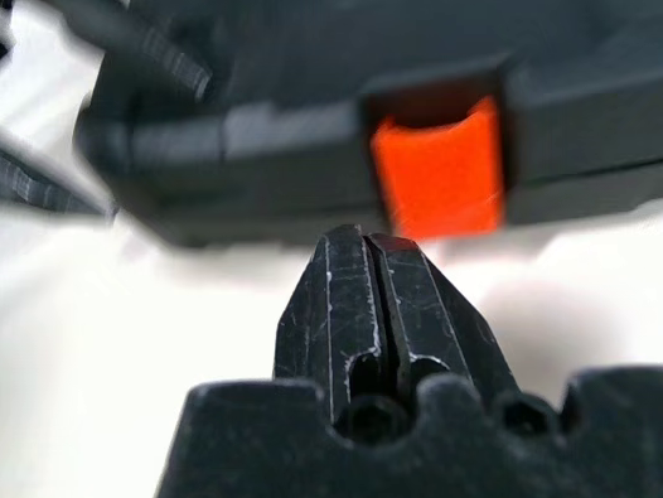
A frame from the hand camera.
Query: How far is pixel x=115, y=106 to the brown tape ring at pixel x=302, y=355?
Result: I don't see a brown tape ring.
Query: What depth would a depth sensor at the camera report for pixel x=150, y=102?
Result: Relative to the camera, pixel x=150, y=102 sits at a depth of 16.1 centimetres.
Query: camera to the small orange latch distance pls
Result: The camera is separated from the small orange latch by 13.5 centimetres.
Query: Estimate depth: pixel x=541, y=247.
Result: Measured from the camera, pixel x=541, y=247 is 16.1 centimetres away.
